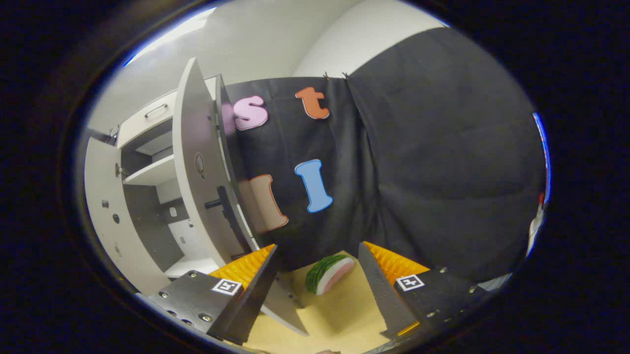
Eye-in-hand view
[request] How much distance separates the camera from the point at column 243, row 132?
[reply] ~0.772 m
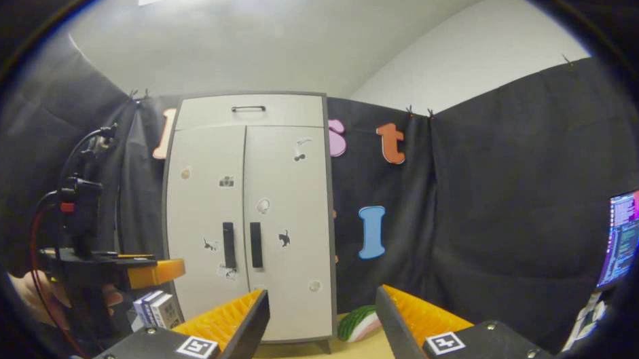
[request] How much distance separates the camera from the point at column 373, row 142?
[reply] ~1.262 m
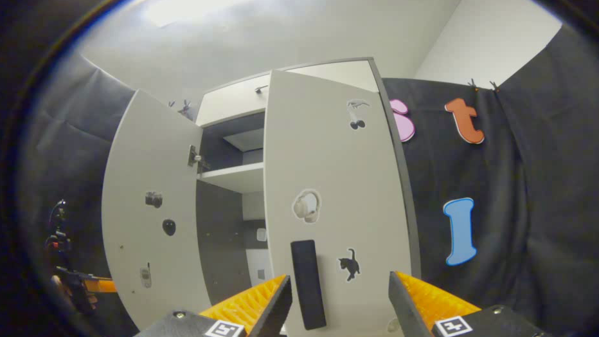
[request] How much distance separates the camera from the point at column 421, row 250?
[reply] ~0.645 m
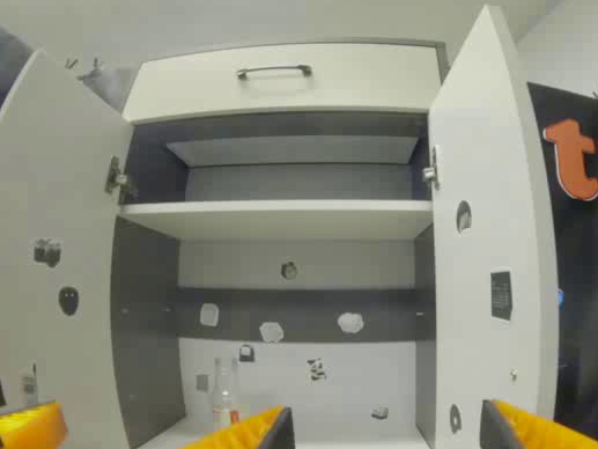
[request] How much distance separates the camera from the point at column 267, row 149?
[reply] ~0.709 m
